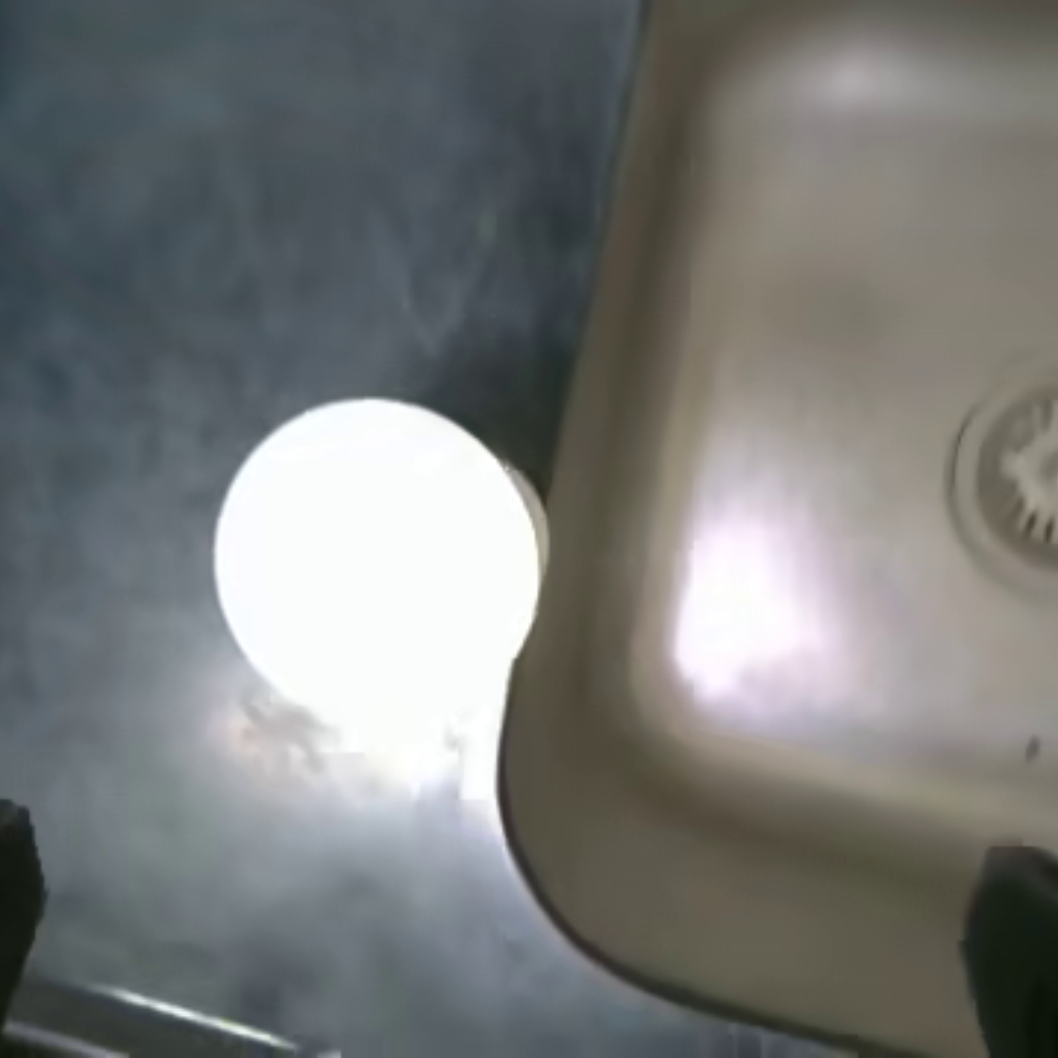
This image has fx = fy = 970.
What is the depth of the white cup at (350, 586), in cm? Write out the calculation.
Actual size ~ 7.5 cm
Edges: (215, 558), (529, 625)
Size in pixels = sqrt((529 - 215)**2 + (625 - 558)**2) = 321 px
Depth = focal length * actual size / size in pixels = 970 * 7.5 / 321 = 22.7 cm
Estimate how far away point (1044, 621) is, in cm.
44.6
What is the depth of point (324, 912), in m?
0.316
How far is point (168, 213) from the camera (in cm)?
30.6
